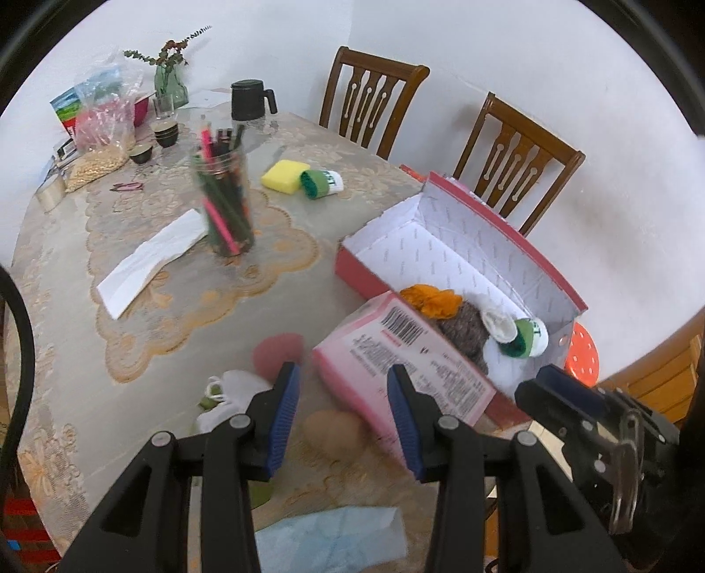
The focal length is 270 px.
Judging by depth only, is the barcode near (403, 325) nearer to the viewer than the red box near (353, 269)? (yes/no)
Yes
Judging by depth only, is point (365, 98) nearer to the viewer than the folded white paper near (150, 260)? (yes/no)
No
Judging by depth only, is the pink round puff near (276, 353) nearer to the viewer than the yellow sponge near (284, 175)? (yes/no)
Yes
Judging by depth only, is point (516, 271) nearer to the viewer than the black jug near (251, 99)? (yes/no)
Yes
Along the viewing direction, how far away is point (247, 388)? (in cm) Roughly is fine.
About 20 cm
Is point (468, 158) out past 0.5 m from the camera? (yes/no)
Yes
